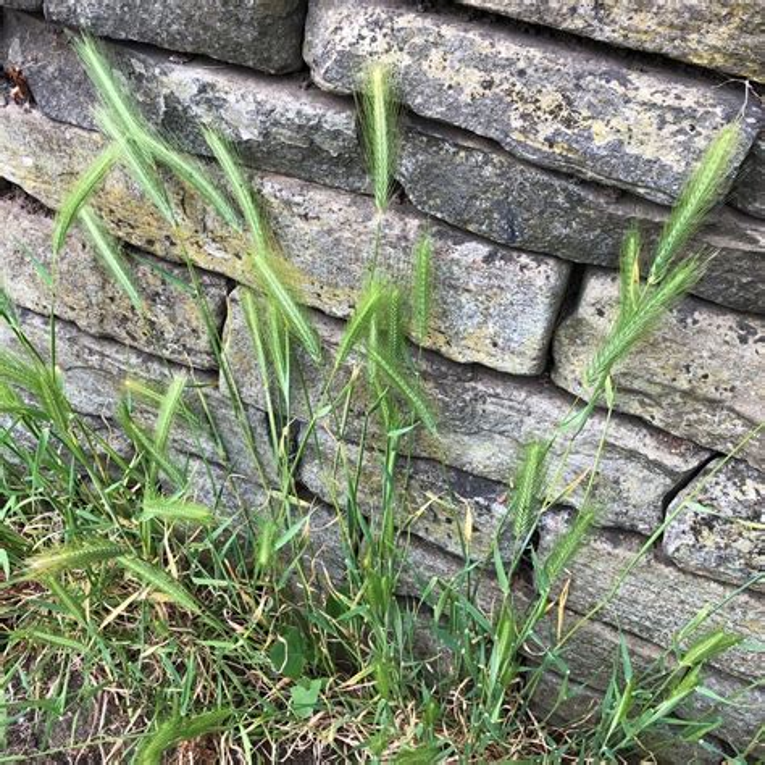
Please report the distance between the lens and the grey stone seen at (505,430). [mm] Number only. 1107
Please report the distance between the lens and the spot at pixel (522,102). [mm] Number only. 967
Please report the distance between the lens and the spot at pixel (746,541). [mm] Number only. 1071
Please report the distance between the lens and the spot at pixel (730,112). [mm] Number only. 925
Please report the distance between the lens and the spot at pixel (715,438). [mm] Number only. 1042
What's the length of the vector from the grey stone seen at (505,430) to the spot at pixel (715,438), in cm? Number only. 15.3
